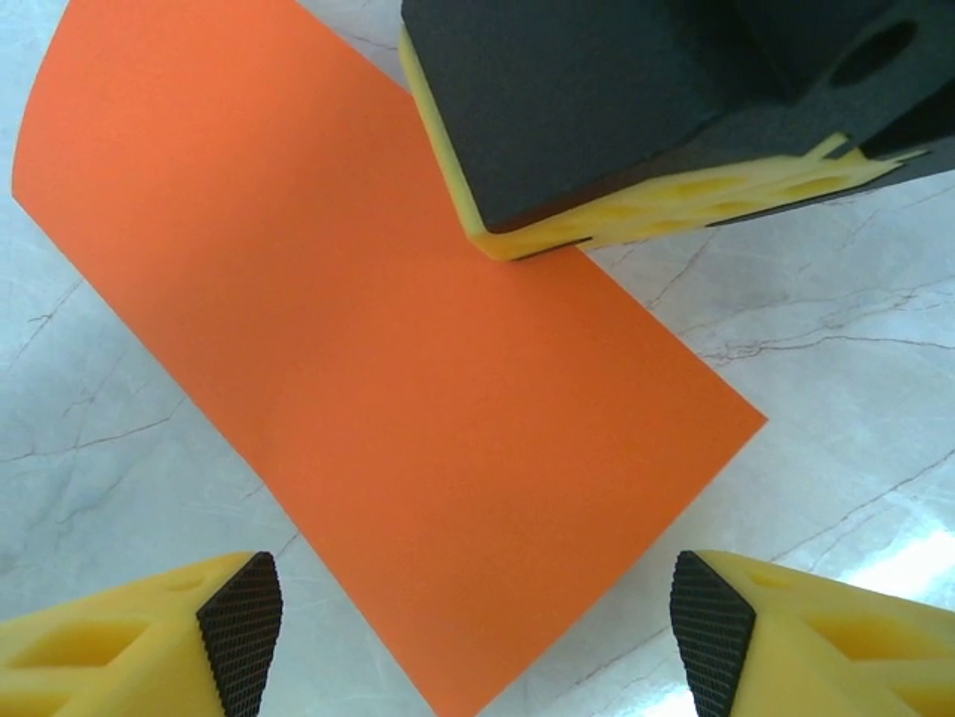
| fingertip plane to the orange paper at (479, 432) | 0.038m |
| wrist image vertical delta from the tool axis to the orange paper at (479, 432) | 0.003m up |
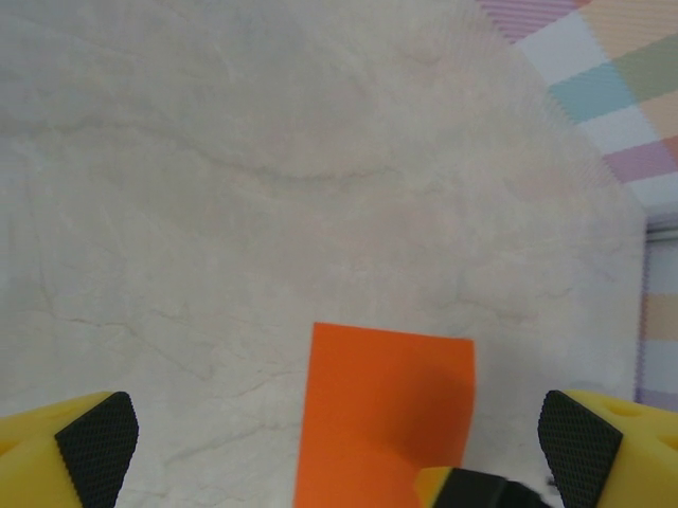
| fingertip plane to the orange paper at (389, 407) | 0.189m |
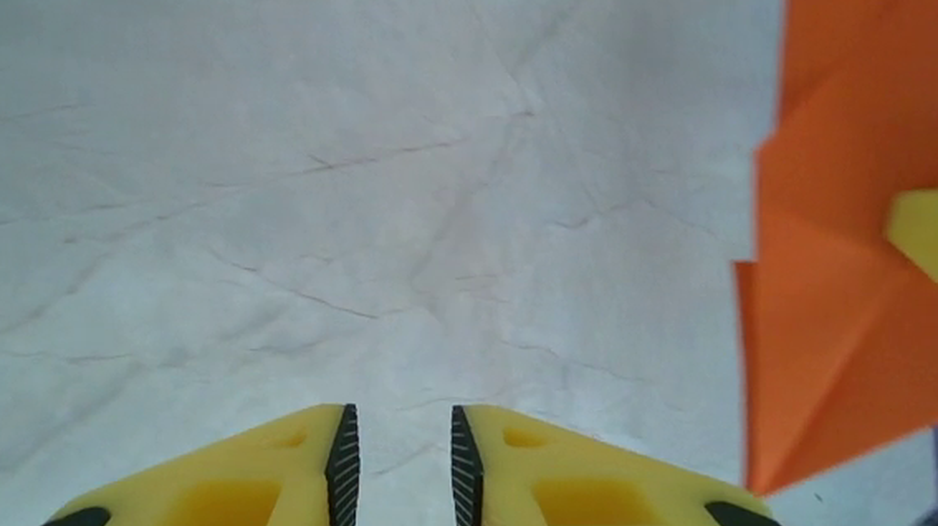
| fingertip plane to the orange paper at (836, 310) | 0.100m |
